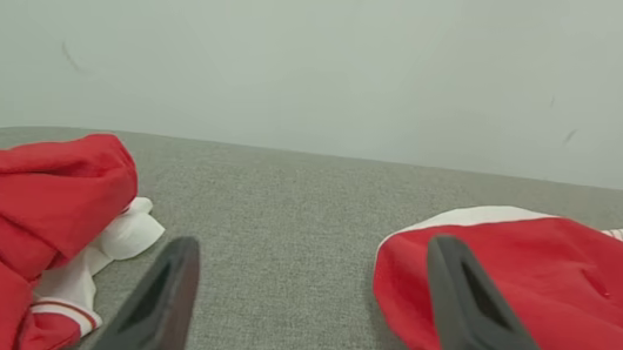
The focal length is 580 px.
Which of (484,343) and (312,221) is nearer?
(484,343)

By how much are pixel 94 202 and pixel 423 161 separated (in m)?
0.454

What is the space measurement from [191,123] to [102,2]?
153 millimetres

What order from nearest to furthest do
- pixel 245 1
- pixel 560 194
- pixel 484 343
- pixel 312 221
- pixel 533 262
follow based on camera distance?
pixel 484 343, pixel 533 262, pixel 312 221, pixel 560 194, pixel 245 1

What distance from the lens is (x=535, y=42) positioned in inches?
23.93

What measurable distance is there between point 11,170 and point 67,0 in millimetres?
396

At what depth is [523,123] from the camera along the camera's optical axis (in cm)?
64.2

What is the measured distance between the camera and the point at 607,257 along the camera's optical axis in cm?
31.5

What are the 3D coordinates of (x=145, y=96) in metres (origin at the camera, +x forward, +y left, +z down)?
(0.630, 0.183, -0.086)

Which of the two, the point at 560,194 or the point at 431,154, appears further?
the point at 431,154

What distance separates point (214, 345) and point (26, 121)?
0.499m

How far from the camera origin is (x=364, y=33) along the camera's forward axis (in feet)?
1.982

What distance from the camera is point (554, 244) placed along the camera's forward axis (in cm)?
31.2

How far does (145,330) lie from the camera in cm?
8.2

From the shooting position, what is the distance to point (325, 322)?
27.0cm

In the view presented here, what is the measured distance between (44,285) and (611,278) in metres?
0.287

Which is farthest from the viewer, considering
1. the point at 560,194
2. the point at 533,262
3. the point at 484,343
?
the point at 560,194

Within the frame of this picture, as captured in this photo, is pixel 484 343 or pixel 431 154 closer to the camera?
pixel 484 343

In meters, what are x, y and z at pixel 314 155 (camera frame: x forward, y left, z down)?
(0.469, -0.002, -0.016)

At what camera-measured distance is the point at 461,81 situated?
62.2 cm

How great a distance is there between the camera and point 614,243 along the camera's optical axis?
0.326 m

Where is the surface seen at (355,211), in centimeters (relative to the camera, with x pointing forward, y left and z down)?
(37.3, -2.8, 2.4)

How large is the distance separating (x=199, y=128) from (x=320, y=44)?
163 mm
